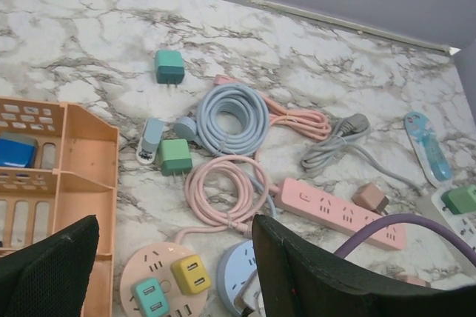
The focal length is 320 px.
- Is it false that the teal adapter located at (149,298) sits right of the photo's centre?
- Yes
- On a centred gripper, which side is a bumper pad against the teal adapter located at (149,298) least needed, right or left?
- Right
